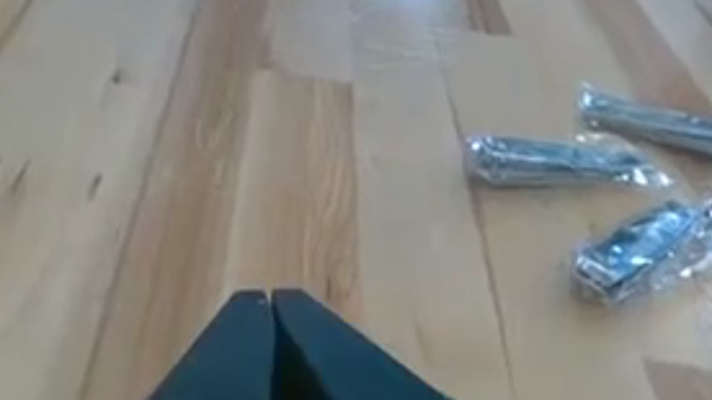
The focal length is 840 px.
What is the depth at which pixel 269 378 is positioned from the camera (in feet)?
0.26

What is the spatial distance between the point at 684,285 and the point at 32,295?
22.3cm

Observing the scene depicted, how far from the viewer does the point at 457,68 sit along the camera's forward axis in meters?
0.42

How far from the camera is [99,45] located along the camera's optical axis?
367 millimetres

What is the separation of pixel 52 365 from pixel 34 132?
0.12 metres

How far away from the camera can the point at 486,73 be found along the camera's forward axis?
0.42 m

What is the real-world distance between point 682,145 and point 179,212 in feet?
0.76

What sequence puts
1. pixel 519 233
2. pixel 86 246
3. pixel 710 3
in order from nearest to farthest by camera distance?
pixel 86 246
pixel 519 233
pixel 710 3

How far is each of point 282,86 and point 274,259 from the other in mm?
116

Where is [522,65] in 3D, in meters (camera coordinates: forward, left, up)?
(0.435, -0.080, 0.067)

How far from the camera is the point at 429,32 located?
1.464 feet

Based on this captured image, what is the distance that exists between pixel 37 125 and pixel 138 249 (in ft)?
0.26

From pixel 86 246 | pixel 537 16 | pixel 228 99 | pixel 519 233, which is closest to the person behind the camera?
pixel 86 246

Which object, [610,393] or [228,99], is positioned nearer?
[610,393]

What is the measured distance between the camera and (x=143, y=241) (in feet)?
0.89

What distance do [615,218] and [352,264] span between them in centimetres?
11.5

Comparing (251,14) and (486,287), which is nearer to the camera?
(486,287)

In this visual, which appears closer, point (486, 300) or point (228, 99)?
point (486, 300)

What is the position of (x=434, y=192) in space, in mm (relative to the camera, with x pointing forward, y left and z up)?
(329, -28, 3)

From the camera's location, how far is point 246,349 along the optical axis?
0.280ft

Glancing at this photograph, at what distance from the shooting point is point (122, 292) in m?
0.25

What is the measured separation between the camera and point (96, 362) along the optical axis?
0.739ft

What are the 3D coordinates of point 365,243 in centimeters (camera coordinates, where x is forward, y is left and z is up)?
(29.5, -0.2, -1.5)
